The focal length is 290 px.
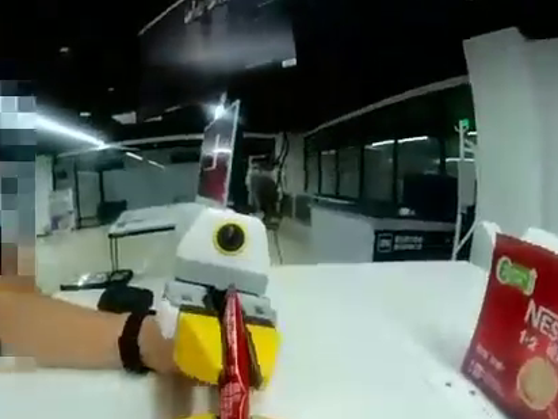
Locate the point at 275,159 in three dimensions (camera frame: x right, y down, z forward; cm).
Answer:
(-4.4, -94.1, 532.2)

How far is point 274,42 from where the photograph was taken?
500mm

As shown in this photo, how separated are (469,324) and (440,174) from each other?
3.51m

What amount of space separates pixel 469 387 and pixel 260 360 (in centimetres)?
27.8

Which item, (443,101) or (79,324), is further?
(443,101)

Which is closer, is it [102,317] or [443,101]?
[102,317]

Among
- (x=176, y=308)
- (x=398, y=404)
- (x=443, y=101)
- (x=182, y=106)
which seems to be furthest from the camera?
(x=443, y=101)

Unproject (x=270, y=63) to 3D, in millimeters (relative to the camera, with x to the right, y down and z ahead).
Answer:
(-5, -292, 515)

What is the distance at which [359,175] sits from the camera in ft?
15.72

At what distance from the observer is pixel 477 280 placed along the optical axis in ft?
2.05

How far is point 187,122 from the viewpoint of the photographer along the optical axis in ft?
15.40

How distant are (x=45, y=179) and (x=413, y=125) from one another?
19.902 feet

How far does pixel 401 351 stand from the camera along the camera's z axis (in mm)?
307

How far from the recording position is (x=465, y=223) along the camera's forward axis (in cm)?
198.3

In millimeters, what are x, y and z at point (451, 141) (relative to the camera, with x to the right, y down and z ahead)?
(2181, -987, 3112)

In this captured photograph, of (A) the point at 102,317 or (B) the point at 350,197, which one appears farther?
(B) the point at 350,197

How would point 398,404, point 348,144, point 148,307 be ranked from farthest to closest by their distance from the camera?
1. point 348,144
2. point 148,307
3. point 398,404

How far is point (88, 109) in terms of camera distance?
11.548ft

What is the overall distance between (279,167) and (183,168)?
5.687 ft

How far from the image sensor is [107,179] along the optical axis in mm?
4397

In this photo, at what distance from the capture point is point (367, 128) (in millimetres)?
4547

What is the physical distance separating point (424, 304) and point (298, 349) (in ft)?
0.94

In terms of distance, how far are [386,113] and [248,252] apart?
15.087ft
